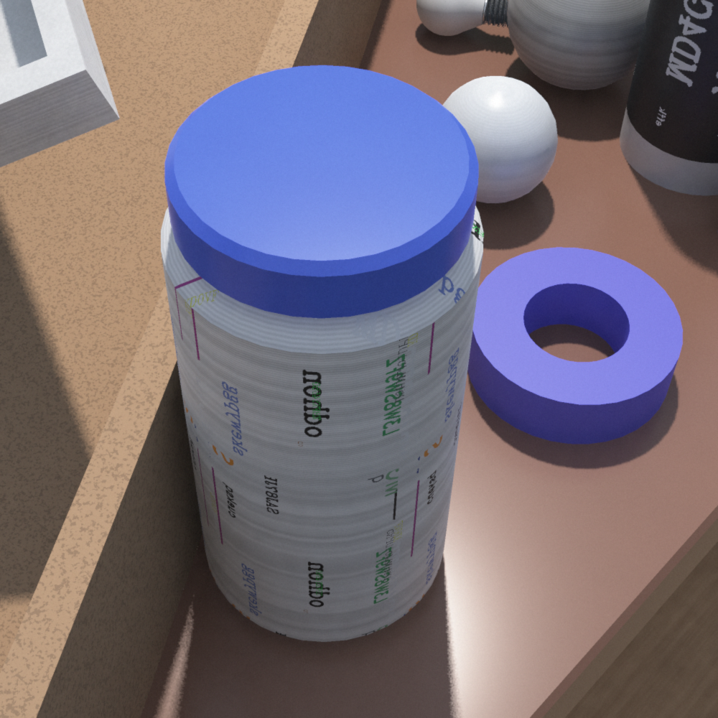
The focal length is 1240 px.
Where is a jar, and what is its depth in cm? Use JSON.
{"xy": [322, 339], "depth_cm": 23.1}
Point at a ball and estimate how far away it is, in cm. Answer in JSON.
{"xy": [506, 135], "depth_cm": 40.3}
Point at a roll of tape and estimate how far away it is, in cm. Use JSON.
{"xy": [564, 386], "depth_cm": 35.8}
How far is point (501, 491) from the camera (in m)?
0.357
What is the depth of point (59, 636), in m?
0.243
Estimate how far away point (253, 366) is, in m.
0.238
